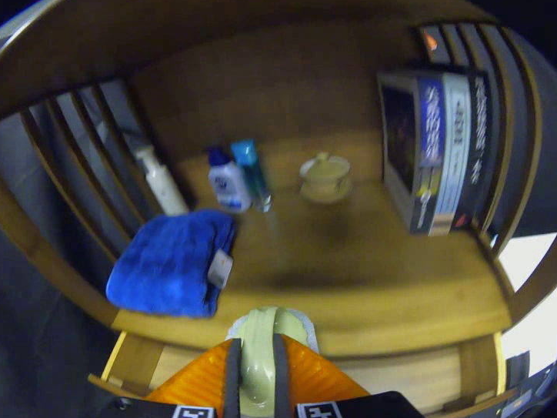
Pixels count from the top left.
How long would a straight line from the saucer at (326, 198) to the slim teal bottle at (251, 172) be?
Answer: They're about 140 mm apart.
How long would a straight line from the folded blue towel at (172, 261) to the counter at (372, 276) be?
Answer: They're about 260 mm apart.
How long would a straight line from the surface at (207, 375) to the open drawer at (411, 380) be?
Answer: They're about 320 mm apart.
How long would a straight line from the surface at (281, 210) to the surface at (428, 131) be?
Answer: They're about 286 mm apart.
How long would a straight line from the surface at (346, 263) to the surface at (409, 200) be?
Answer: They're about 147 mm apart.
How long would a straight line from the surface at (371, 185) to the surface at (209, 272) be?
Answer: They're about 349 mm apart.
